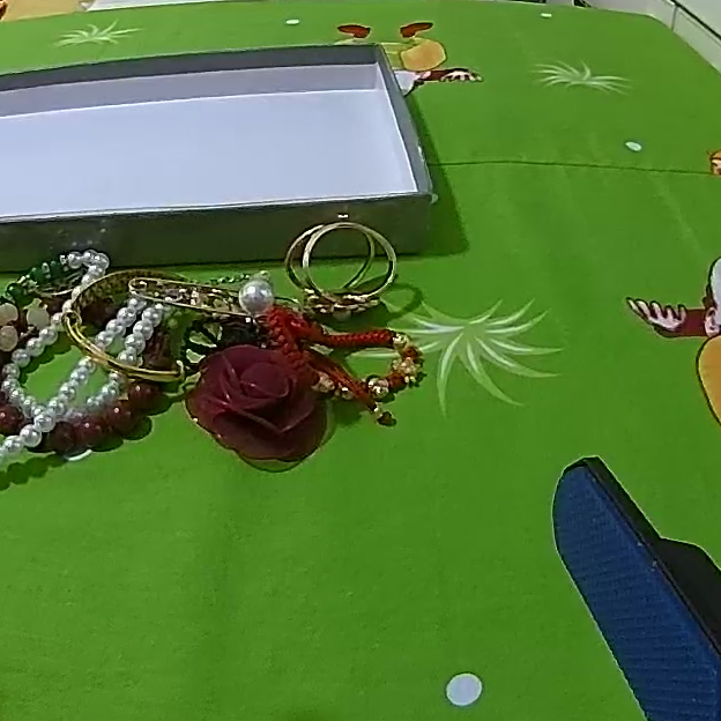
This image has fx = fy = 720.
Query: Does the right side of the frame lie nearer to the red rose @ (252, 406) than the left side does?
Result: no
Query: Which half of the photo, left or right, would you crop off to keep the part of the shallow grey box @ (169, 160)?
Result: right
